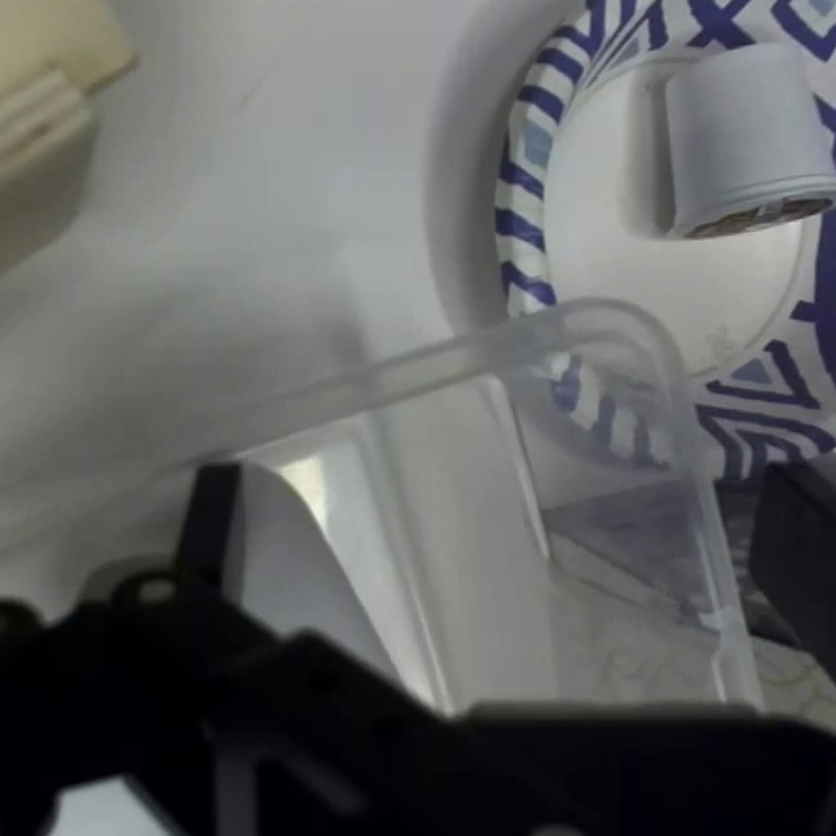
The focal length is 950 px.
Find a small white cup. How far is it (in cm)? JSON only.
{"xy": [755, 177], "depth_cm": 26.2}
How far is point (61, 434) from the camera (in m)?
0.257
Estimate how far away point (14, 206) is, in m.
0.142
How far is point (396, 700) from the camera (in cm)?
8.9
